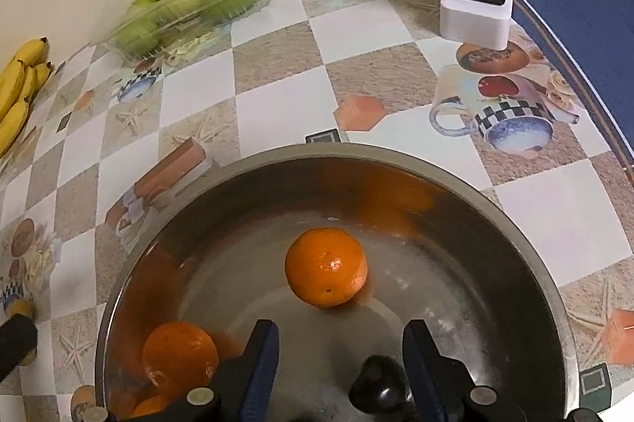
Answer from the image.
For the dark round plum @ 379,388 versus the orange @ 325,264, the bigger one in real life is the orange.
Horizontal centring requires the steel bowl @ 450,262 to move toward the left.
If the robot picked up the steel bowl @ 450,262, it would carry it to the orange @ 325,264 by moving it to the left in the frame.
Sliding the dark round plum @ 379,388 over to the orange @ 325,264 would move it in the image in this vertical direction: up.
